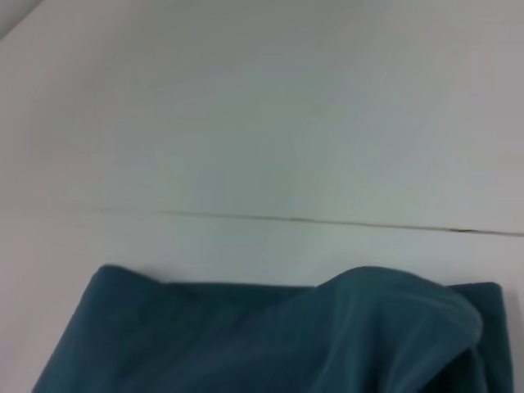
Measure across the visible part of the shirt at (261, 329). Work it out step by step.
True size ~ 24.4 cm
Opposite edges: (66, 329), (507, 329)
Size in the image = 507 - 66 = 441 px
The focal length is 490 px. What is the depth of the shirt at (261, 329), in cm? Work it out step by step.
Distance from the camera = focal length * true size / size in the image = 490 * 24.4 / 441 = 27.1 cm
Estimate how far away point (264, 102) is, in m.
0.472
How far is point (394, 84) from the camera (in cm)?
43.5
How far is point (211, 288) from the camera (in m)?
0.328
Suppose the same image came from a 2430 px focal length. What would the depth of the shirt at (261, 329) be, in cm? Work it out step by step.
Distance from the camera = focal length * true size / size in the image = 2430 * 24.4 / 441 = 134.4 cm
